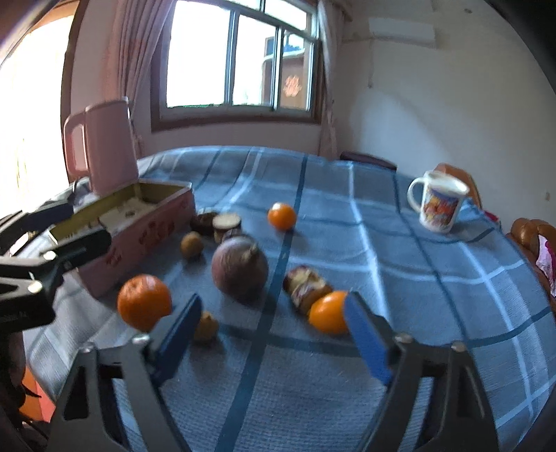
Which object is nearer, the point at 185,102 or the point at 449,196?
the point at 449,196

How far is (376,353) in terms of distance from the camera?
0.227 ft

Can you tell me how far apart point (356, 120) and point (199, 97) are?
1852mm

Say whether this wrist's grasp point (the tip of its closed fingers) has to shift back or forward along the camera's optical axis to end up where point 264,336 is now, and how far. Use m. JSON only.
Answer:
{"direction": "forward", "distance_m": 0.021}

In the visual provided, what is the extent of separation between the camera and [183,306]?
9.0cm

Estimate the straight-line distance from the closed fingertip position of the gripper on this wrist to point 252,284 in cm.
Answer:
3.9

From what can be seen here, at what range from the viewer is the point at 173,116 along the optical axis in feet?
3.525

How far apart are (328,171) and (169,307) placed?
39.4 cm

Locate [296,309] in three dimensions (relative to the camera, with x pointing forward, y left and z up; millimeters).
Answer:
(174, -21, -61)

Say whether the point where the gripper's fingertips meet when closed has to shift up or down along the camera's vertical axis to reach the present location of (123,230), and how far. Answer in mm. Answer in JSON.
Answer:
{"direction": "up", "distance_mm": 44}

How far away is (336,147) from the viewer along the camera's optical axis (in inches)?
91.15

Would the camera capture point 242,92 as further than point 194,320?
Yes

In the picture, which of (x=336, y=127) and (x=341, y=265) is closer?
(x=341, y=265)

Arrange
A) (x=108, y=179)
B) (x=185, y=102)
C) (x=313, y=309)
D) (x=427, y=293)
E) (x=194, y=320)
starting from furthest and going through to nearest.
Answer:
(x=185, y=102)
(x=108, y=179)
(x=427, y=293)
(x=313, y=309)
(x=194, y=320)

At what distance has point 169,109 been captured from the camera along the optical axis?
102.8 cm

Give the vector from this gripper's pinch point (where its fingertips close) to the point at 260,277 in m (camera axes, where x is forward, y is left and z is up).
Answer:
(0.040, 0.010, 0.005)

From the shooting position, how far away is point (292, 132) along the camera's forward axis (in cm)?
190.8

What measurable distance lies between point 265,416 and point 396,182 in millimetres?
468

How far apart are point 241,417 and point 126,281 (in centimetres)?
17.3

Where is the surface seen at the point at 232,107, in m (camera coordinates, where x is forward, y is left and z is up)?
(1.383, 0.293, 0.989)

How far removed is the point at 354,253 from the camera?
0.246 metres

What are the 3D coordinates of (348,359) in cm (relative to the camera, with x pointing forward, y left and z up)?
(13.2, -5.7, -9.0)

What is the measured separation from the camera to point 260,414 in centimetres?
9.8

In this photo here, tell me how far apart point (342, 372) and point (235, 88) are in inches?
69.73

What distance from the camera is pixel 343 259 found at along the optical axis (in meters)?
0.237

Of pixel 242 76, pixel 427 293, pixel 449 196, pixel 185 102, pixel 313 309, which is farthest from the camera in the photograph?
pixel 242 76

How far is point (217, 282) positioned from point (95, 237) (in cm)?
10.1
